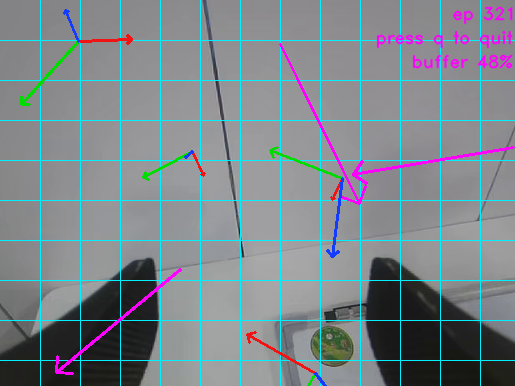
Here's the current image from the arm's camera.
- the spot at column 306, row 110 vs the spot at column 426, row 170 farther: The spot at column 426, row 170.
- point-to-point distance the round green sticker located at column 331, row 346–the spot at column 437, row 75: 0.361 meters.
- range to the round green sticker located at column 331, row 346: 0.541 meters.
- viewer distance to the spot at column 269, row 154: 0.530 meters.
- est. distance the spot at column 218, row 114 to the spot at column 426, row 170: 0.317 meters.
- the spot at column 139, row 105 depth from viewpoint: 0.456 meters.
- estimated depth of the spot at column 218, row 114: 0.478 meters.
